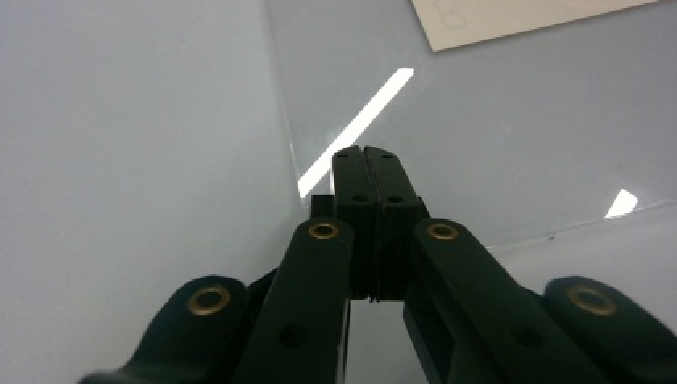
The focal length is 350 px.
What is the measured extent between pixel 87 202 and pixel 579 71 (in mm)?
212

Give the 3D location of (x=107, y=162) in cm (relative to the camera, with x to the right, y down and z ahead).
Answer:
(-9.9, -1.3, 14.9)

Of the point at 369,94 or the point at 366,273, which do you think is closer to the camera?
the point at 366,273

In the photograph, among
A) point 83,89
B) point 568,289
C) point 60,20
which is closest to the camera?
point 568,289

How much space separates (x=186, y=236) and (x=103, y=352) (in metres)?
0.05

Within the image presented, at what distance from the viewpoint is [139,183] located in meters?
0.14

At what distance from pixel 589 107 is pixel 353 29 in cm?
10.7

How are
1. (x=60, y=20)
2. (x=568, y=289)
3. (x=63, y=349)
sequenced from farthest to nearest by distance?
(x=60, y=20), (x=63, y=349), (x=568, y=289)

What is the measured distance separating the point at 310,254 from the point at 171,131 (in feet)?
0.37

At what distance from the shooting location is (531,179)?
13.0cm

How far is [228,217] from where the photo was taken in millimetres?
134

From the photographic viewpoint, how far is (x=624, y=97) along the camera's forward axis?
140mm

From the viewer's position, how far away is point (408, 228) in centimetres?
8.5

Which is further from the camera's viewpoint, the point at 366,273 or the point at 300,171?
the point at 300,171

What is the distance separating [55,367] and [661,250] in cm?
20.7

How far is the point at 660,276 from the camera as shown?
0.11 m

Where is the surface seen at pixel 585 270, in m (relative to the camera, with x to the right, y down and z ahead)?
(0.082, 0.026, 0.115)

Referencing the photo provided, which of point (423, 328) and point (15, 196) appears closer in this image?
point (423, 328)

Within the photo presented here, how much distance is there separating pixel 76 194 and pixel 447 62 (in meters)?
0.17

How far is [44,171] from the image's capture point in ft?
0.49

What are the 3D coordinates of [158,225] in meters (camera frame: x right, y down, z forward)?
(-0.070, 0.013, 0.135)

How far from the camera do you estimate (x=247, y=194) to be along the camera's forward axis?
0.451ft

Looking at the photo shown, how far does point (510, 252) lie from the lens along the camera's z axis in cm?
12.0
